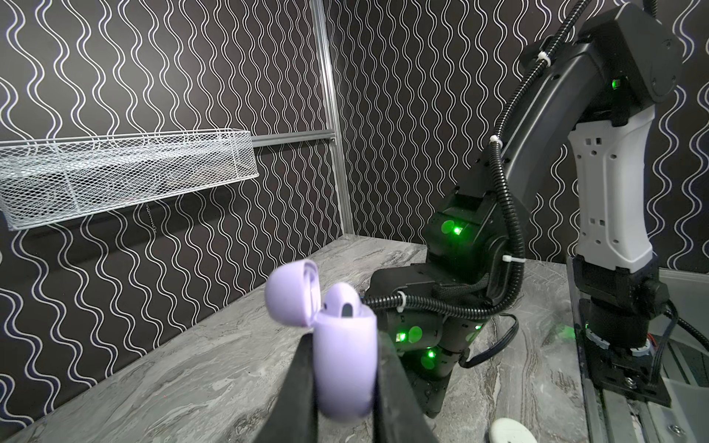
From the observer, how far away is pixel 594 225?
1.104ft

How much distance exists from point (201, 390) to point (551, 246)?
2.802 feet

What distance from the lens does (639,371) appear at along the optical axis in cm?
33.9

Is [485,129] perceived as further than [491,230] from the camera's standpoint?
Yes

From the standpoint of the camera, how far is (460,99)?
2.297ft

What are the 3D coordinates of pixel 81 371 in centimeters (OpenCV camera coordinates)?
(-52.3, 30.2, 48.6)

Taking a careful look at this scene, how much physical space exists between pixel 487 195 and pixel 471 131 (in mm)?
542

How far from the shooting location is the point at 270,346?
50.1 cm

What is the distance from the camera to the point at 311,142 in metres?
0.944

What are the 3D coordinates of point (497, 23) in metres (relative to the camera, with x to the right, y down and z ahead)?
(0.365, -0.418, 0.603)

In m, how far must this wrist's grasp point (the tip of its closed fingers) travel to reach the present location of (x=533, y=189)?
0.255

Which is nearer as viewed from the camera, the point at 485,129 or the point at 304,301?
the point at 304,301

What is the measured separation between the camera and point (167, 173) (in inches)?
18.63

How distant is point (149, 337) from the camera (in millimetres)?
569

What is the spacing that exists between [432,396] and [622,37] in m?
0.385

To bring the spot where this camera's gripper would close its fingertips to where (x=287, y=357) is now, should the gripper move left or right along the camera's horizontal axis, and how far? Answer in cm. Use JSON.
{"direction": "left", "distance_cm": 11.4}

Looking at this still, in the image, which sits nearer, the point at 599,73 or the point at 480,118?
the point at 599,73

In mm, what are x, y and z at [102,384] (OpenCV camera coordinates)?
(-465, 315, 469)

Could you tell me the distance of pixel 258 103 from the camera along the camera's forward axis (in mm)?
770

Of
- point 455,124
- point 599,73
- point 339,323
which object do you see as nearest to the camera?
point 339,323

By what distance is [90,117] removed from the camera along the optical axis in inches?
19.26

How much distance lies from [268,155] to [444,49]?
59.8 cm

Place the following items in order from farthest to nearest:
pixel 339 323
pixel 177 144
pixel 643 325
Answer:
pixel 177 144 > pixel 643 325 > pixel 339 323

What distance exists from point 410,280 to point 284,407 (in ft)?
0.613

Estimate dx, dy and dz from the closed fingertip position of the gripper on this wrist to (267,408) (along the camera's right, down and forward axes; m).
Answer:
(-0.123, 0.238, 0.285)

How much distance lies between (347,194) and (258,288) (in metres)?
0.507

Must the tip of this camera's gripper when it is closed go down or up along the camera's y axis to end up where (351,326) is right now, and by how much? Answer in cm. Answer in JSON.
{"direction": "up", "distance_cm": 1.8}
